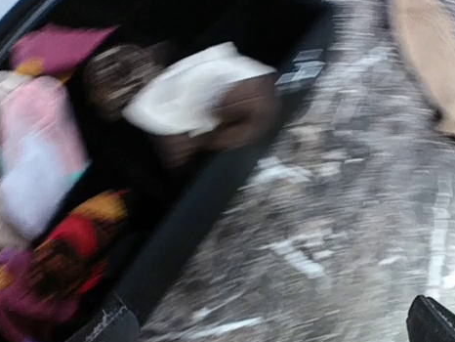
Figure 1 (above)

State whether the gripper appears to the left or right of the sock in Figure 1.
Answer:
right
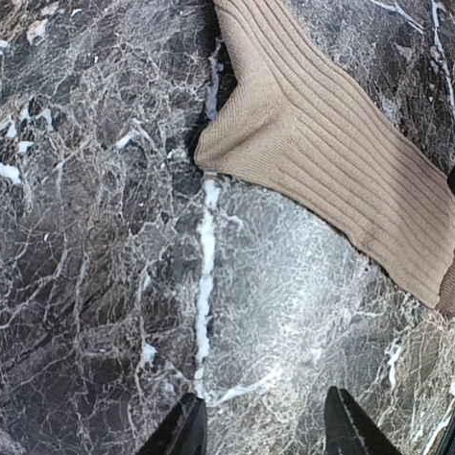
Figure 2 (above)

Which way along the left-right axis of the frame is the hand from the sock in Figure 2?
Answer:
left
